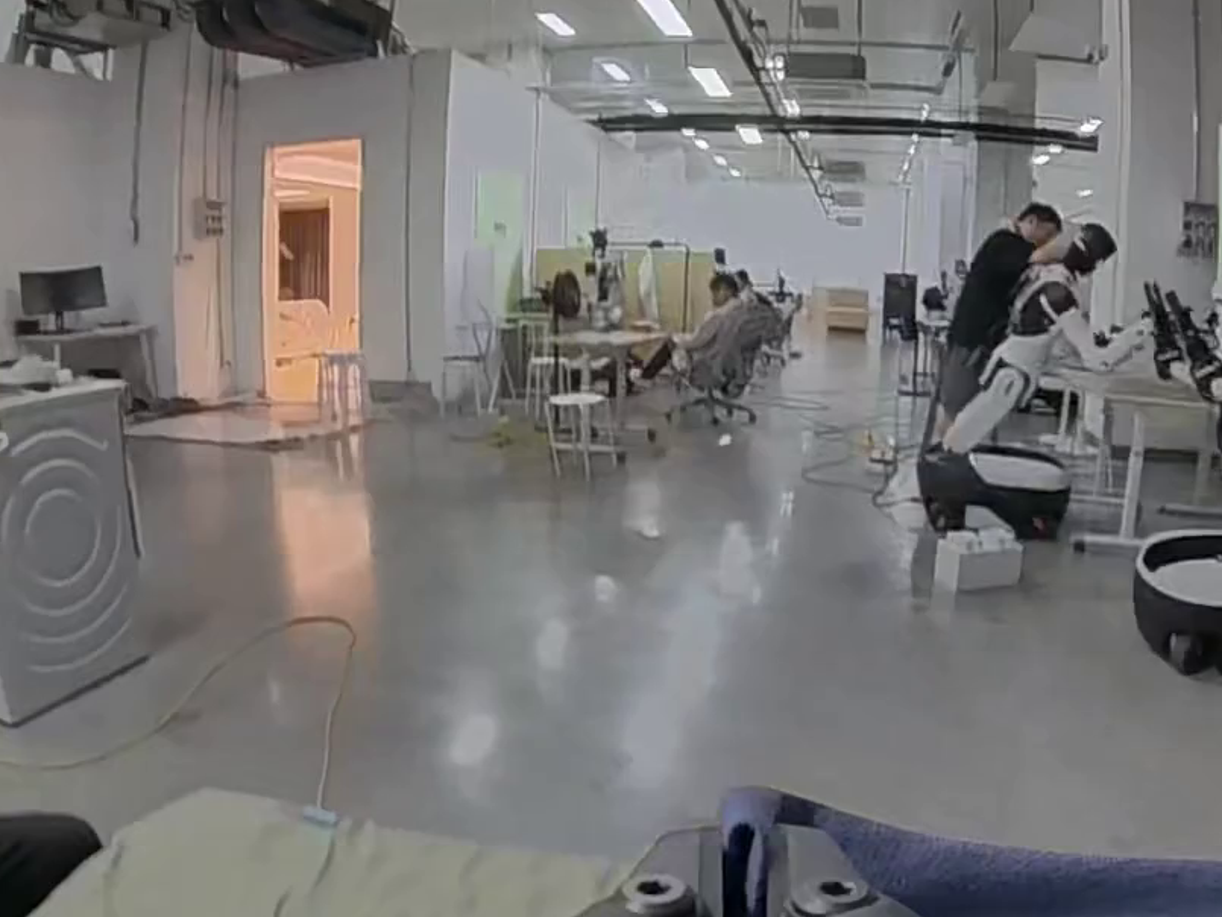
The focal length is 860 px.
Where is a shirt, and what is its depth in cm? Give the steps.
Location: (999, 266)
Endpoints: (968, 350), (1012, 230)
Apparent span = √((1012 - 968)² + (350 - 230)²) = 128 px
Real span ≈ 61.5 cm
Depth = focal length × real span / apparent span = 860 × 61.5 / 128 = 413.2 cm
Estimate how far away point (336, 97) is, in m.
6.303
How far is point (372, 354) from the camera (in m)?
6.638
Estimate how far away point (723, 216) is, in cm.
707.1
